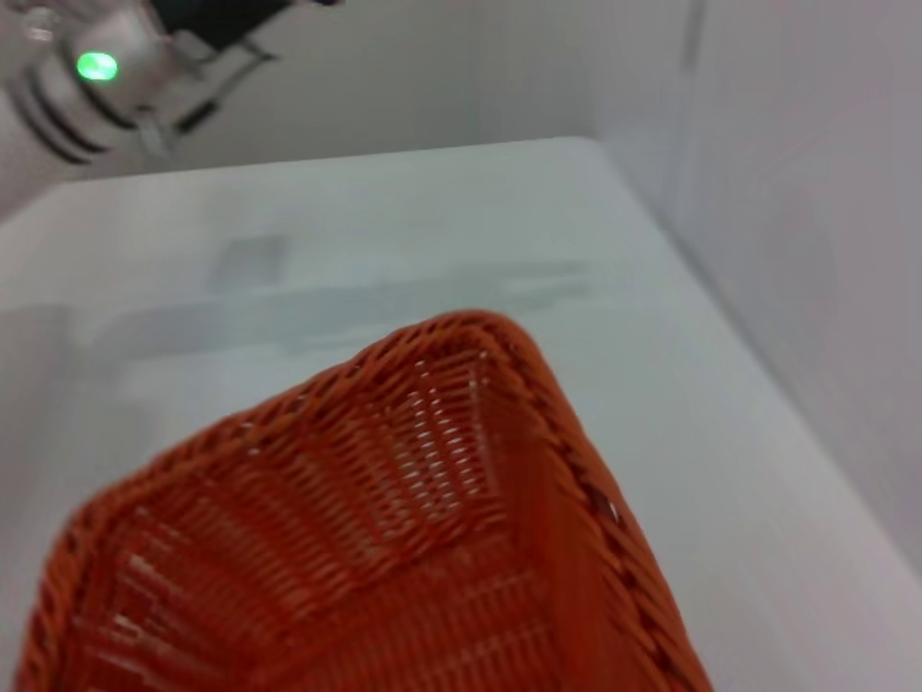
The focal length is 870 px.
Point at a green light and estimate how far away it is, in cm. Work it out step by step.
Location: (95, 65)
Opposite edges: (77, 66), (118, 66)
Span in the image = 118 - 77 = 41 px
Real span ≈ 2.0 cm
Depth = focal length * real span / span in the image = 870 * 2.0 / 41 = 42.4 cm
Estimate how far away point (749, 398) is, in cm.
52.3
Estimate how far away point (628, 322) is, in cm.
58.9
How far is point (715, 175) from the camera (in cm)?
58.4
